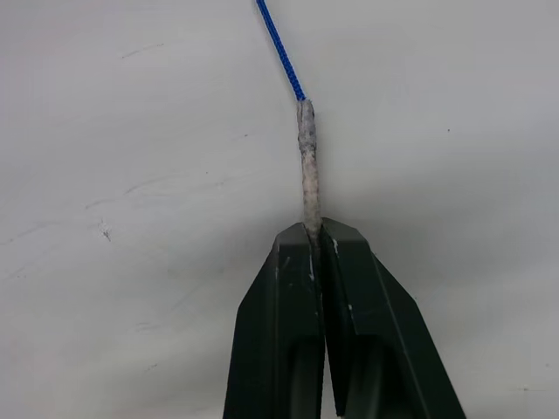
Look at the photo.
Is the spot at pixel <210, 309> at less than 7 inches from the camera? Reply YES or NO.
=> YES
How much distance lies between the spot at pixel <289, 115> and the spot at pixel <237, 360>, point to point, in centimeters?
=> 6.7
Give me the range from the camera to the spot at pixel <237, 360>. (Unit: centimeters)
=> 5.9
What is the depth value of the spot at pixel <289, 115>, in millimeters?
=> 98
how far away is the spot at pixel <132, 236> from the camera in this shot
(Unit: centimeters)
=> 9.6
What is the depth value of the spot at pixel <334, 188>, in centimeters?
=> 9.7
